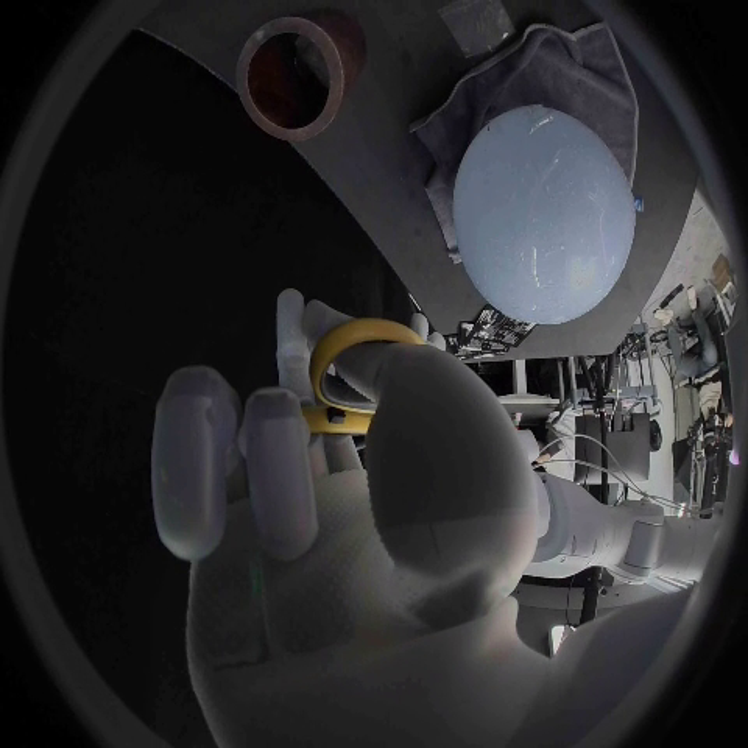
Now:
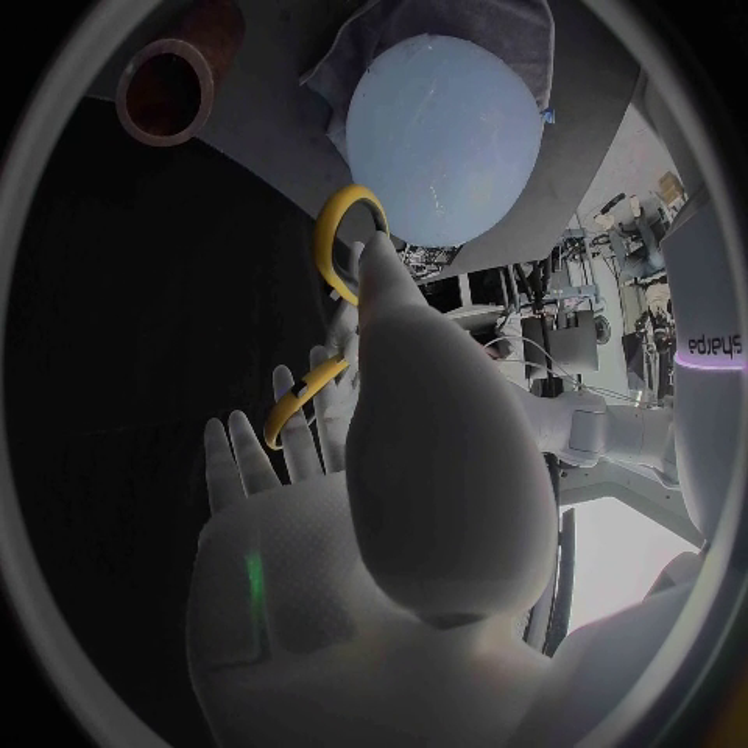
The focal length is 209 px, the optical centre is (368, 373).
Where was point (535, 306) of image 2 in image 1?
[596, 403]
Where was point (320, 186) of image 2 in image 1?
[407, 239]
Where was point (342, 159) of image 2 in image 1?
[434, 218]
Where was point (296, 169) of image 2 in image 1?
[389, 216]
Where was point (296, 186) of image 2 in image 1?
[385, 233]
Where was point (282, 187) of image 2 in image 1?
[371, 231]
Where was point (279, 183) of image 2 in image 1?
[369, 225]
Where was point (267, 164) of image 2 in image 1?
[361, 203]
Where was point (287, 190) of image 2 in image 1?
[375, 235]
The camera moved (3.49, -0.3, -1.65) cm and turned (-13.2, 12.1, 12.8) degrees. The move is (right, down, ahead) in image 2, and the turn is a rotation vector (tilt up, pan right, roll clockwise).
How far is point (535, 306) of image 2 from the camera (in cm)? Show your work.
Same point in image 1: (596, 403)
Lens distortion: too large to triangulate
Estimated depth ~ 64.8 cm
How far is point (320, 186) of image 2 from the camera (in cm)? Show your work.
Same point in image 1: (407, 239)
Lens distortion: too large to triangulate
Estimated depth ~ 30.0 cm
